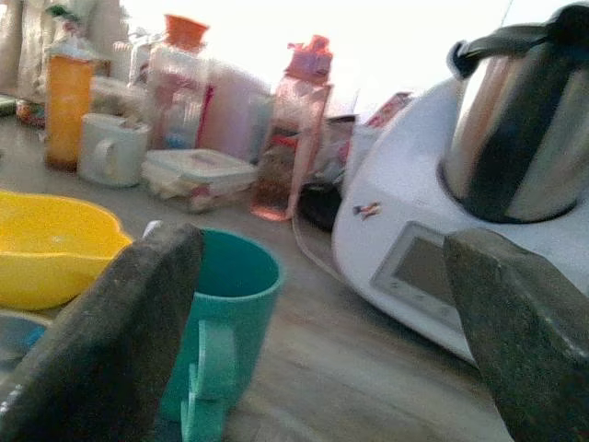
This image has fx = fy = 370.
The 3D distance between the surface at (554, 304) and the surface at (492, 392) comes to 28mm.
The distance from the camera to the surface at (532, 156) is 331mm.
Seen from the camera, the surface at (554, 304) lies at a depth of 64mm.
